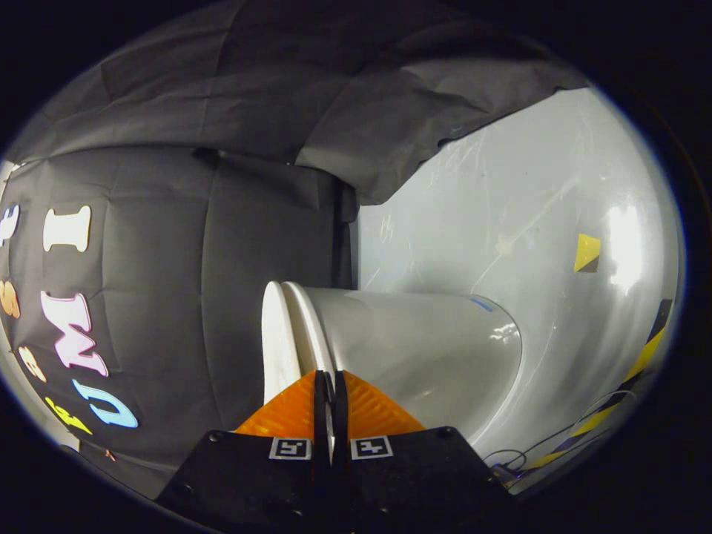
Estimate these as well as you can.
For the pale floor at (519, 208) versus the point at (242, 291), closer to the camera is the pale floor at (519, 208).
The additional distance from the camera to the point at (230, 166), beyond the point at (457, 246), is 18.4 cm.
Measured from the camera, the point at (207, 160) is 58.6 cm away.
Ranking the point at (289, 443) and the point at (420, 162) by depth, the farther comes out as the point at (420, 162).
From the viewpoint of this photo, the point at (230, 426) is 64.4 cm away.
